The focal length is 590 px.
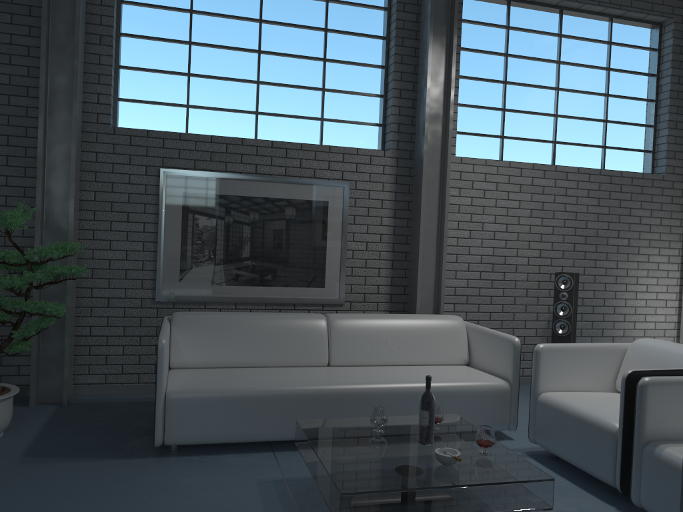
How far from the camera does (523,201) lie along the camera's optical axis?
530 cm

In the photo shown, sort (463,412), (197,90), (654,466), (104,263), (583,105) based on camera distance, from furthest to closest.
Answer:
(583,105)
(197,90)
(104,263)
(463,412)
(654,466)

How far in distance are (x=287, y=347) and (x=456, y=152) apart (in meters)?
2.49

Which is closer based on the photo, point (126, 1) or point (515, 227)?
point (126, 1)

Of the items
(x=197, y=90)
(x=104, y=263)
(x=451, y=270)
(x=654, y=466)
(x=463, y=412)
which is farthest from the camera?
(x=451, y=270)

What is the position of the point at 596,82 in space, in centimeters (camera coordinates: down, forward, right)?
(-167, 568, 245)

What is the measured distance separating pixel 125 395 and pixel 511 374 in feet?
9.22

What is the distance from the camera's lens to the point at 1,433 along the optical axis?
344 cm

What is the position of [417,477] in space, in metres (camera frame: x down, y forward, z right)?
(0.88, 2.35, 0.30)

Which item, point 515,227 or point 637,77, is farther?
point 637,77

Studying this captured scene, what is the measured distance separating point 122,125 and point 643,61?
4.90 meters

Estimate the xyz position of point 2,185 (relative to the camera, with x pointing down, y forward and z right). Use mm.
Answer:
(-503, 4224, -2422)

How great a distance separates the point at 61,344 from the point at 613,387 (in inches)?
146

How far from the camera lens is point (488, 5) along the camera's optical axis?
17.6ft

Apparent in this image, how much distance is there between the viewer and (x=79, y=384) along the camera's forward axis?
440 cm

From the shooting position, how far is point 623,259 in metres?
5.59

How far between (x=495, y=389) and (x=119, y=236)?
9.54ft

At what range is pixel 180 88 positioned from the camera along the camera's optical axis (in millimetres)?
4701

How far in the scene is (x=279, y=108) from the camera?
4.91 m

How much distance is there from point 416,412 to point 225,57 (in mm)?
3146

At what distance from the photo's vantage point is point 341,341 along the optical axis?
4087 millimetres

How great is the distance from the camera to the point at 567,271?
17.8ft
